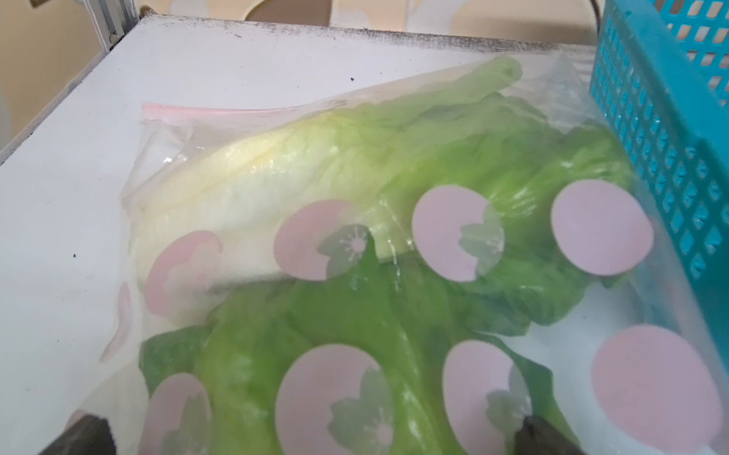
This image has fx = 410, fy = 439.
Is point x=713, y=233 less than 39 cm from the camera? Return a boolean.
True

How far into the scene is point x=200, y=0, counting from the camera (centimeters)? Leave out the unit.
40.9

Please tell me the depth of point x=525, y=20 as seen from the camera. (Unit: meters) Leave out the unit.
0.412

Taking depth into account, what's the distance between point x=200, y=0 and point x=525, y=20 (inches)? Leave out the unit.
13.2

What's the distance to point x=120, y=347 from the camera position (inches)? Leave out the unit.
7.3

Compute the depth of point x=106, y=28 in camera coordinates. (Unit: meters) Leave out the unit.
0.402

